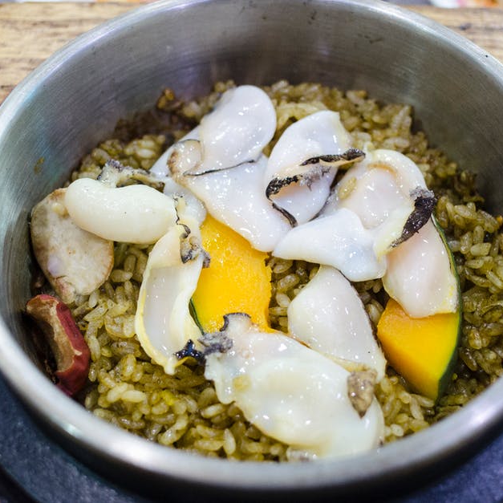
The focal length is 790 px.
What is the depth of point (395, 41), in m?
0.24
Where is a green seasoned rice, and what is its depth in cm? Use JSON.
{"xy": [191, 393], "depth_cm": 19.9}
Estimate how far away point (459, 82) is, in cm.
23.2
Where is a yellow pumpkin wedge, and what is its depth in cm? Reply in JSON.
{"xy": [231, 278], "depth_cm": 20.9}
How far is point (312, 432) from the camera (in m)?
0.18
